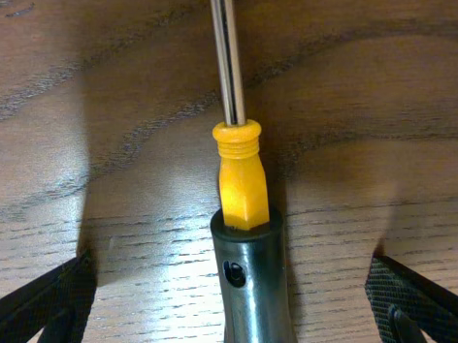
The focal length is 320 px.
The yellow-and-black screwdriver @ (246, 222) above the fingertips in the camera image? yes
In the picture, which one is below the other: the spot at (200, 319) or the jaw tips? the spot at (200, 319)
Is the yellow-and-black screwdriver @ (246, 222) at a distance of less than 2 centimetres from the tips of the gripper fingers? no
